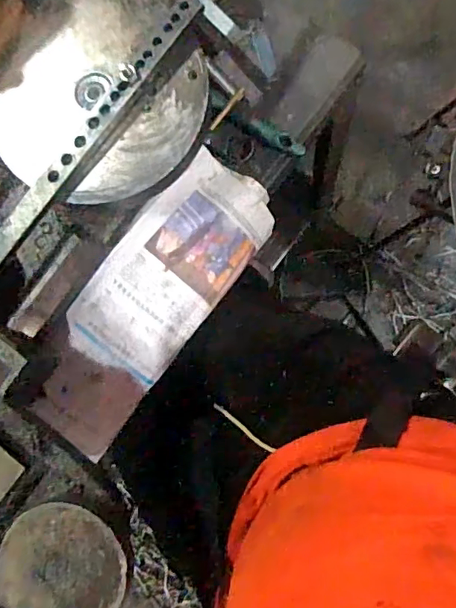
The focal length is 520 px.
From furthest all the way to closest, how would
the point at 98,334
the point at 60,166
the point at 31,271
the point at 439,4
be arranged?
the point at 439,4, the point at 98,334, the point at 31,271, the point at 60,166

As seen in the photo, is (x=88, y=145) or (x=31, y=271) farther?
(x=31, y=271)

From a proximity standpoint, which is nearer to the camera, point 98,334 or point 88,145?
point 88,145

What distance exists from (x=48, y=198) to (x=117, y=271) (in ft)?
0.401

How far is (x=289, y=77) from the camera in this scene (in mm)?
563

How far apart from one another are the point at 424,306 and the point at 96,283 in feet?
2.887

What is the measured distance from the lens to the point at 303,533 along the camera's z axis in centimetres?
37.0

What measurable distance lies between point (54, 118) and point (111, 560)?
0.349m

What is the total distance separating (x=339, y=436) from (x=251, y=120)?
0.337 metres

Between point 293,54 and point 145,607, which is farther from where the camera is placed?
point 145,607

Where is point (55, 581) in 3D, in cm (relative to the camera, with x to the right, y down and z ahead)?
(-12.8, 20.6, 38.3)

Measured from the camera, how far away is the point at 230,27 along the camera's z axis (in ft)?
1.676

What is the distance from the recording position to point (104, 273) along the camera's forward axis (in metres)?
0.527

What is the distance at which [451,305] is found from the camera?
1.174 metres

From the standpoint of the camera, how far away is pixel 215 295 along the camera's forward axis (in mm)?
555

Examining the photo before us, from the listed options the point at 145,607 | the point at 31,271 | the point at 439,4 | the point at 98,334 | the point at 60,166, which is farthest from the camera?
the point at 439,4

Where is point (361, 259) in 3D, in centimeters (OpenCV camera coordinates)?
(31.3, -10.4, 121.8)

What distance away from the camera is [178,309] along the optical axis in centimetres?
54.7

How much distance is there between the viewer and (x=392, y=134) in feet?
4.220

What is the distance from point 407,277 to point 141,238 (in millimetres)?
833

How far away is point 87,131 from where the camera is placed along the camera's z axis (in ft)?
1.383

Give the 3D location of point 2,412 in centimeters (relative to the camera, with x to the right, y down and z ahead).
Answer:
(-18.0, 8.7, 41.4)

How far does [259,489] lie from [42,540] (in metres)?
0.196
